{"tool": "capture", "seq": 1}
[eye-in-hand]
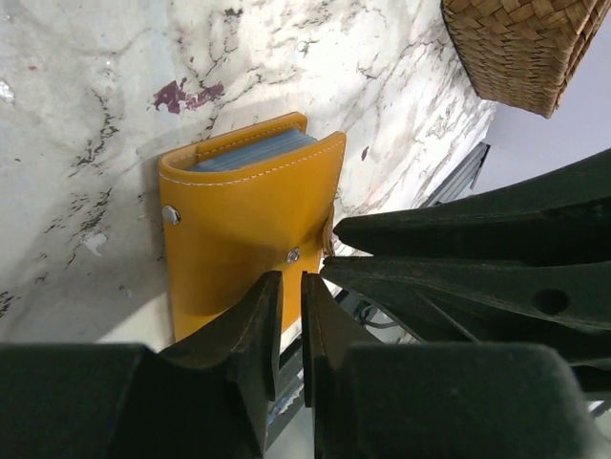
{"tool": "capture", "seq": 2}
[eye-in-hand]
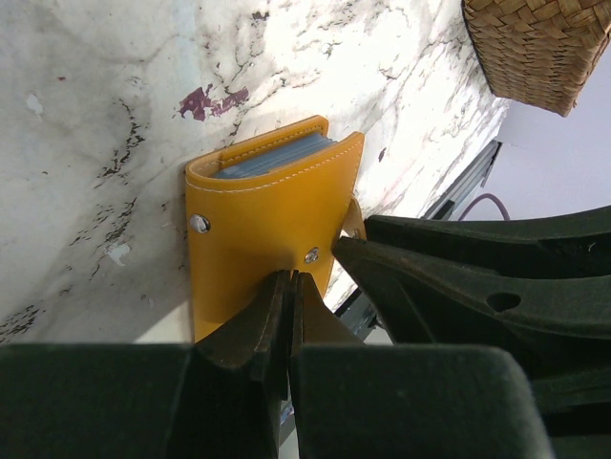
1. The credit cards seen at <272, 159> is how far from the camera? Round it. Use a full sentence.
The distance between the lens and the credit cards seen at <272, 159> is 5 inches.
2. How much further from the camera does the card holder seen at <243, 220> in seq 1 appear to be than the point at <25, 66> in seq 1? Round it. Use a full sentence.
The difference in camera distance, the card holder seen at <243, 220> in seq 1 minus the point at <25, 66> in seq 1, is 2 inches.
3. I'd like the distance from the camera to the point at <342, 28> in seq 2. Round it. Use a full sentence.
In camera coordinates, the point at <342, 28> in seq 2 has a depth of 6 inches.
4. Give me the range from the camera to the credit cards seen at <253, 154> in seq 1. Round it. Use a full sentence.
The range from the camera to the credit cards seen at <253, 154> in seq 1 is 5 inches.
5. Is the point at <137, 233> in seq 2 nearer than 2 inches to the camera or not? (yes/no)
No.
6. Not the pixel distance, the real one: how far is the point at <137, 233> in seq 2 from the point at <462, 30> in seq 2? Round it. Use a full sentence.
The distance from the point at <137, 233> in seq 2 to the point at <462, 30> in seq 2 is 10 inches.
